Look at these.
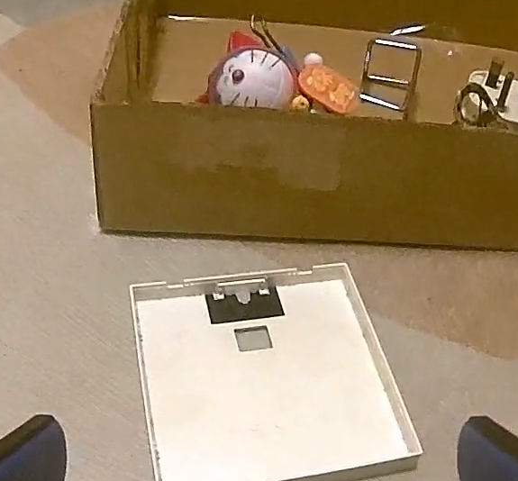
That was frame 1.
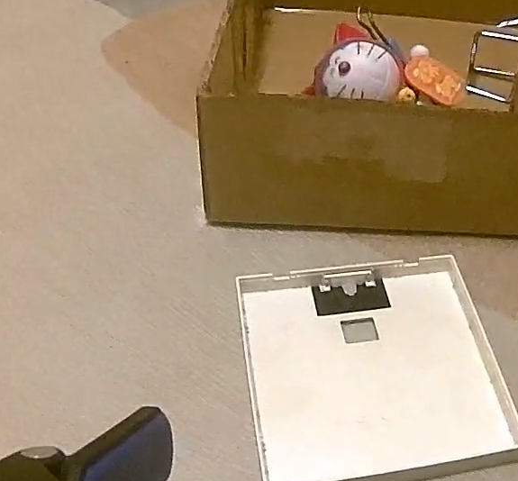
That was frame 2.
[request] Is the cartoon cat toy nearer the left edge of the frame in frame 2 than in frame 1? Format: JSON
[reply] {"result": "no"}
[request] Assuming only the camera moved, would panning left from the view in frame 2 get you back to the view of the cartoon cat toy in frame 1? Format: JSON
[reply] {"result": "no"}
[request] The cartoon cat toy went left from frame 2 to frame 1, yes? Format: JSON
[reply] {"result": "yes"}
